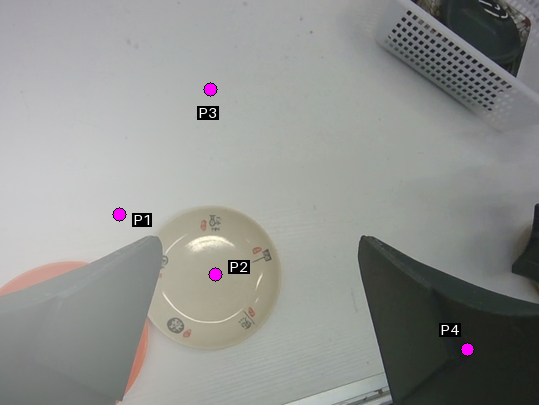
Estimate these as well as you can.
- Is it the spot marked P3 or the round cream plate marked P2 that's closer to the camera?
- the round cream plate marked P2
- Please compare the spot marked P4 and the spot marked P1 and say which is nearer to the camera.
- the spot marked P4
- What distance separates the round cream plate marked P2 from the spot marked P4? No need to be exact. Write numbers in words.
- thirty-two centimetres
